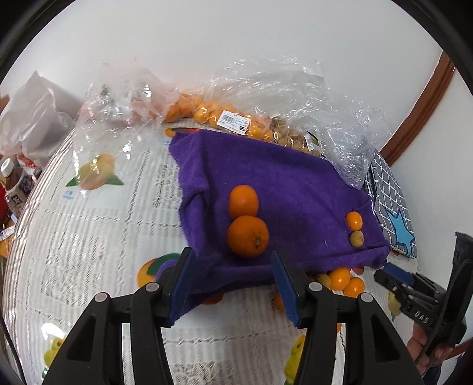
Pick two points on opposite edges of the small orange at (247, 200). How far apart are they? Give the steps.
True size ≈ 3.2 cm
Opposite edges: (228, 202), (258, 199)
Size in pixels = sqrt((258 - 228)^2 + (202 - 199)^2) = 30 px
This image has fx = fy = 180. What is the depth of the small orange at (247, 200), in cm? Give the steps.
Distance = focal length * true size / size in pixels = 180 * 3.2 / 30 = 19.2 cm
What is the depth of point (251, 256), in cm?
17.1
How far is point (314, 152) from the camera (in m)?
0.35
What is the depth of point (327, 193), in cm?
31.5
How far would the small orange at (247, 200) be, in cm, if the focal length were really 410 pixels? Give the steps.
Distance = focal length * true size / size in pixels = 410 * 3.2 / 30 = 43.7 cm
